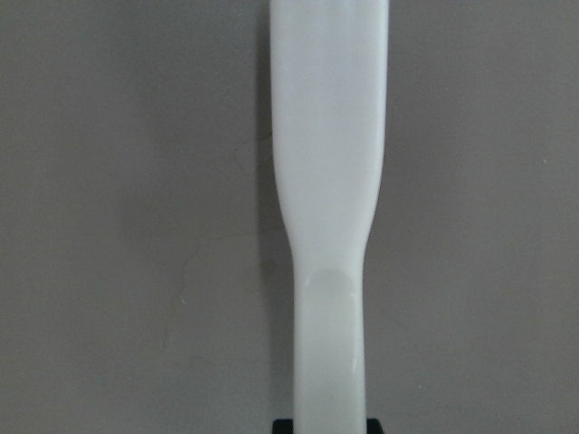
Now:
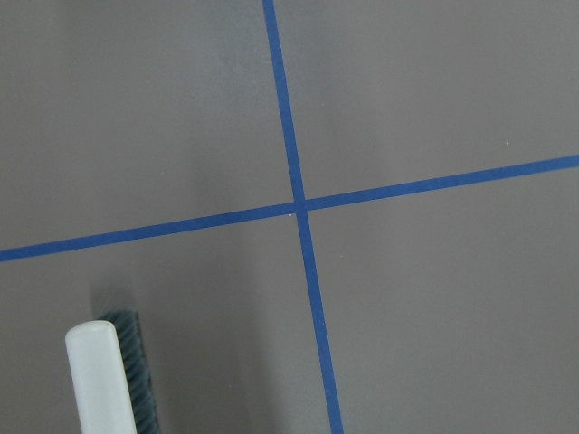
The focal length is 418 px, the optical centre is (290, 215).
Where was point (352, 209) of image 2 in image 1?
out of view
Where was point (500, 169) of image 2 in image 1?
out of view
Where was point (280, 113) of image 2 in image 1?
out of view
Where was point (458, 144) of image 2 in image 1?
out of view
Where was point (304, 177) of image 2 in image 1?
out of view
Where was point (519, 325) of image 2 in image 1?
out of view
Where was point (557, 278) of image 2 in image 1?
out of view
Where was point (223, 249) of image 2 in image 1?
out of view
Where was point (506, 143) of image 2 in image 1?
out of view
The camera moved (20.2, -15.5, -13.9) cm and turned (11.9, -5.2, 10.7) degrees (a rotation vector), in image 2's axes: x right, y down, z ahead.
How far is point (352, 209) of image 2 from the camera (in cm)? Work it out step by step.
Match in image 1: out of view, so can't triangulate
Depth by eye ≈ 36.2 cm
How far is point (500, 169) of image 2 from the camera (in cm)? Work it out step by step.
Match in image 1: out of view, so can't triangulate
Depth by eye ≈ 36.0 cm
